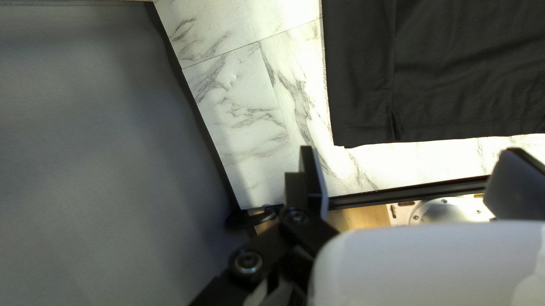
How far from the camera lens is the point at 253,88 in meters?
0.54

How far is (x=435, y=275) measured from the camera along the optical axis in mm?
69

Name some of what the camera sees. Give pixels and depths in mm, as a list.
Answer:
- t-shirt (448, 74): 449 mm
- metal base plate (448, 209): 502 mm
- dark frame rail (397, 193): 548 mm

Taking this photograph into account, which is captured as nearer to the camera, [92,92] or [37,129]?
[37,129]

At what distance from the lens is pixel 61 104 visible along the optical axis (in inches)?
15.35

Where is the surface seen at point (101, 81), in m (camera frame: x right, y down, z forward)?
(-0.248, -0.115, 0.447)

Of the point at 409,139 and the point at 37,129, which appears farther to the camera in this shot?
the point at 409,139

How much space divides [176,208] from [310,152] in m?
0.45

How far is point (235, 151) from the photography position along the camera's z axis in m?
0.61

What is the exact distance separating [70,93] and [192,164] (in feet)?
0.78

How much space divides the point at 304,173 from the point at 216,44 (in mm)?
465

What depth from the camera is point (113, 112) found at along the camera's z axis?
1.496 ft

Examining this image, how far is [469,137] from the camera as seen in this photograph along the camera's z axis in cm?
47.6

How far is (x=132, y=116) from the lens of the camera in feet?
1.60

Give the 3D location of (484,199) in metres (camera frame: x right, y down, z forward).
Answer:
(0.103, 0.019, 0.152)

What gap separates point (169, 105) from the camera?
565 millimetres

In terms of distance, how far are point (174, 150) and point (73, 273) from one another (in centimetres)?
25.2

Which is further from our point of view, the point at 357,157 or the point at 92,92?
the point at 357,157
